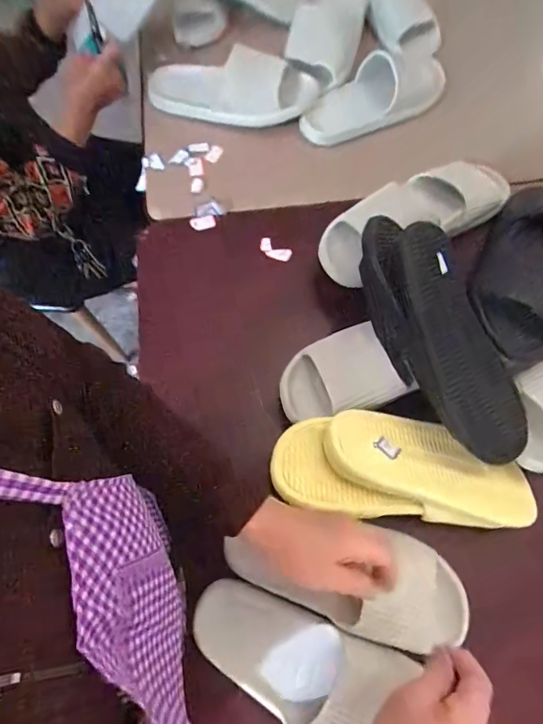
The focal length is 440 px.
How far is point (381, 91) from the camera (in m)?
0.714
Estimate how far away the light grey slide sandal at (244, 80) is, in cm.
72.4
